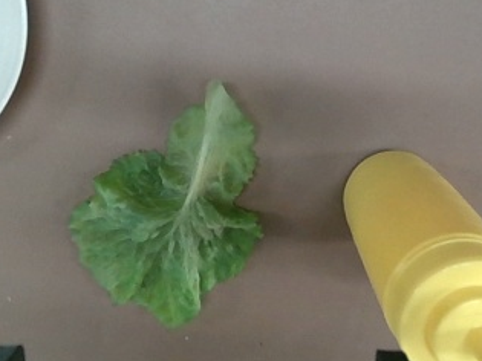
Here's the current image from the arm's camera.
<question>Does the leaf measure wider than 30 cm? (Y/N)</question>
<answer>N</answer>
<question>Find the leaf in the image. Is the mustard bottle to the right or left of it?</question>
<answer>right</answer>
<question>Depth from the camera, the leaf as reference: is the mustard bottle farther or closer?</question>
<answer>closer</answer>
